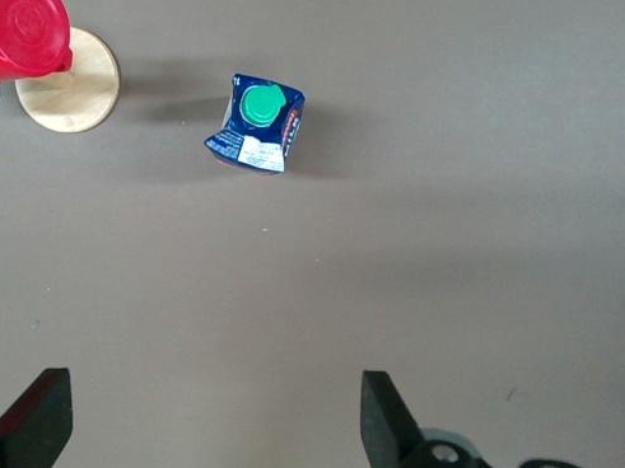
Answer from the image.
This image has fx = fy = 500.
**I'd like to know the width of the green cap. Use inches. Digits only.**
1.3

